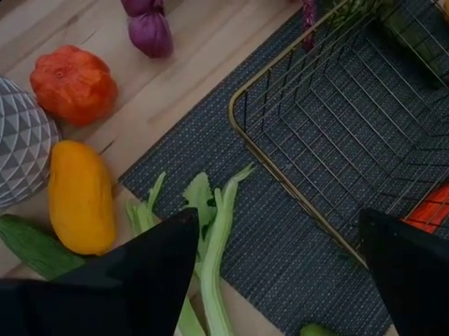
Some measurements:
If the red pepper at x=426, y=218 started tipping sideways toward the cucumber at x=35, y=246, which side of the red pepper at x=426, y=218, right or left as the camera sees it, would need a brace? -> left
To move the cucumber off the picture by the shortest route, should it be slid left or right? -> left
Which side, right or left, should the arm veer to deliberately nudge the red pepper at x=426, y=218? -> right
